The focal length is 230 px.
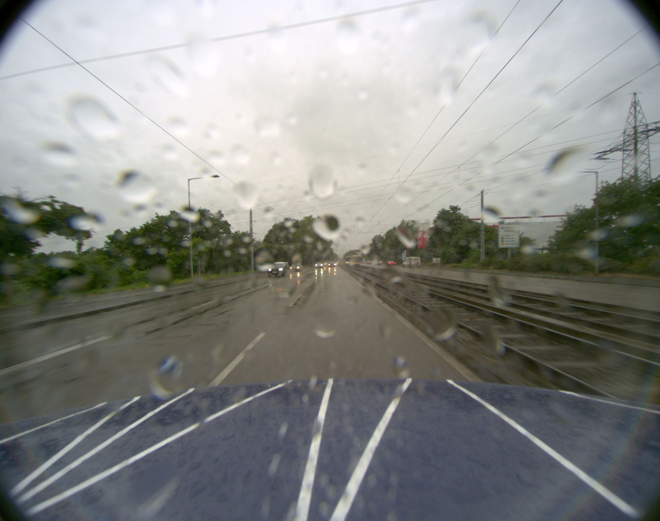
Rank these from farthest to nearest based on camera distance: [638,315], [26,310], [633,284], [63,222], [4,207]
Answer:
[633,284] → [63,222] → [26,310] → [4,207] → [638,315]

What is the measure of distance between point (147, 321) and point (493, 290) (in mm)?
14818

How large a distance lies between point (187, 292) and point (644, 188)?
1630 inches

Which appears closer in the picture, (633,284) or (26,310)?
(26,310)

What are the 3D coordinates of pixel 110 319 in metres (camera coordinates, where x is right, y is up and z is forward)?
(-7.05, -1.81, 7.40)

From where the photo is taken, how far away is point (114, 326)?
21.6 ft

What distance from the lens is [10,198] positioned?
26.7 ft

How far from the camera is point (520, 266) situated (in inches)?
1051

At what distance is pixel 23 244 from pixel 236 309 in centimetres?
875

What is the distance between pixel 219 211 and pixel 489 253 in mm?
43708

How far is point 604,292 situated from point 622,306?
16.8 ft

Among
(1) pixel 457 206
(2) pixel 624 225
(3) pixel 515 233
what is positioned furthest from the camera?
(1) pixel 457 206

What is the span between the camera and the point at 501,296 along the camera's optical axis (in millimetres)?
10179

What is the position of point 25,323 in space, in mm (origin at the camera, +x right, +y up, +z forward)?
(-8725, -1723, 6620)

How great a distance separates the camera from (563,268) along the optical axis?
70.9ft

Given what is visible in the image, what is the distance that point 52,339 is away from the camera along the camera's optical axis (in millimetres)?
5564

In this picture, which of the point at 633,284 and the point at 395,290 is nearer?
the point at 395,290

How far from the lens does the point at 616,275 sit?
17.8 metres

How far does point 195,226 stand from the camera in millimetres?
27574

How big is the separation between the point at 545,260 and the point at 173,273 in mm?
38166

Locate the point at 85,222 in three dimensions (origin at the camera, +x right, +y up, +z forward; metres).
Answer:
(-10.55, 1.72, 9.97)

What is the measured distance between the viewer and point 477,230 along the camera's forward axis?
143 feet

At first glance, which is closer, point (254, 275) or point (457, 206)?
point (254, 275)
